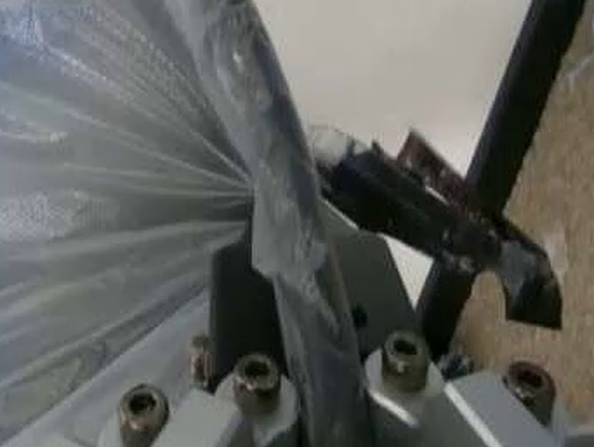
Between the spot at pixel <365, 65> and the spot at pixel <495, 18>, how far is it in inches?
4.5 inches

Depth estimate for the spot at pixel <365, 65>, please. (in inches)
16.2 inches

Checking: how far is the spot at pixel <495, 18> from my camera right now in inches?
17.8 inches

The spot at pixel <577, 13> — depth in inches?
18.7 inches

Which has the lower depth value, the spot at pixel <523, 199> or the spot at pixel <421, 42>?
the spot at pixel <421, 42>

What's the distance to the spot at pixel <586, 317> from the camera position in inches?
17.6 inches

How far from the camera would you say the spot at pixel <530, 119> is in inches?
19.4 inches

